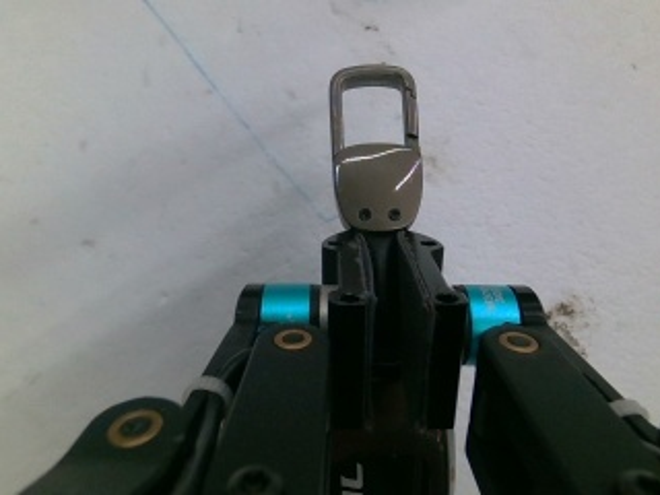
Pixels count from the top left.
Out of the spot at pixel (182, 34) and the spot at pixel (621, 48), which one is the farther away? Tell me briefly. The spot at pixel (621, 48) is further away.
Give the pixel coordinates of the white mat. (52, 155)
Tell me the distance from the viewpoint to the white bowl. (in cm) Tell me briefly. I don't see a white bowl.
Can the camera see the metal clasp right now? Yes
